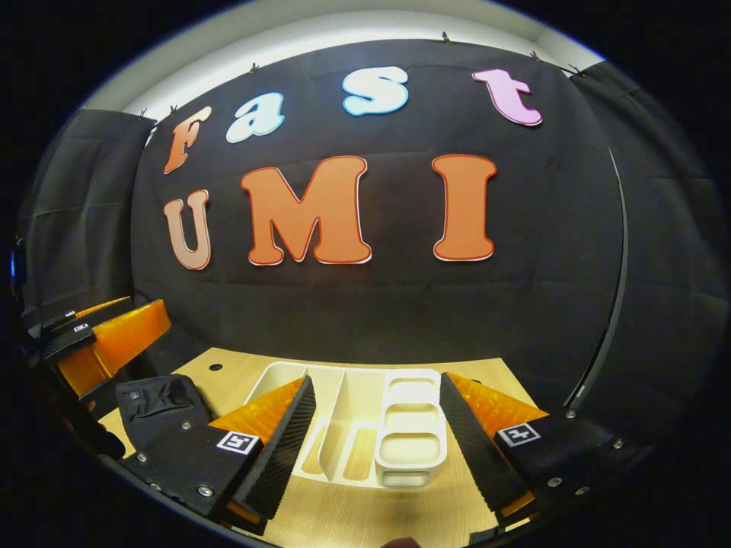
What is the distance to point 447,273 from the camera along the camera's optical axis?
1.956 ft

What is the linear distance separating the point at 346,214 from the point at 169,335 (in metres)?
1.01

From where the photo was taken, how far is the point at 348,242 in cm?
60.1

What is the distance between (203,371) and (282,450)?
0.86 metres

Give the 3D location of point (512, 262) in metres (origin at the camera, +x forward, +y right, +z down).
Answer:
(0.559, 0.387, -0.036)

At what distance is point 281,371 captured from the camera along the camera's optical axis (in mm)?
457

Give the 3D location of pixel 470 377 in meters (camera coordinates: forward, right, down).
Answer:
(0.592, 0.298, 0.334)

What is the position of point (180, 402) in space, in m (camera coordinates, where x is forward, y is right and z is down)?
(0.409, -0.487, 0.372)

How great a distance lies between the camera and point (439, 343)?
67.1 centimetres

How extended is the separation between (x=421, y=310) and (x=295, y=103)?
2.536 ft

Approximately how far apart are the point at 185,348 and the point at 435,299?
3.564 feet

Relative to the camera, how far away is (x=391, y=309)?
0.65 m

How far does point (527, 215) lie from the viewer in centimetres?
51.2

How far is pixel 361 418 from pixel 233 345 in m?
0.62

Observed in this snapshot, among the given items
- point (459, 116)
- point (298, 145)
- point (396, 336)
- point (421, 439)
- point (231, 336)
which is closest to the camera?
point (421, 439)

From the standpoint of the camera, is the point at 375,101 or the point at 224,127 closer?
the point at 375,101

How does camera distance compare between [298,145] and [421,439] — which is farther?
[298,145]

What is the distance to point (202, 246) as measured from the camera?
0.68m

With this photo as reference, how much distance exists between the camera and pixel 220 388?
568mm

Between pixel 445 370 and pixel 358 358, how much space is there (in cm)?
27.8

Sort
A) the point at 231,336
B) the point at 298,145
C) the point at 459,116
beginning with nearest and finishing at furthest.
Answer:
the point at 459,116, the point at 298,145, the point at 231,336

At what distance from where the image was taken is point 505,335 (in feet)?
2.07
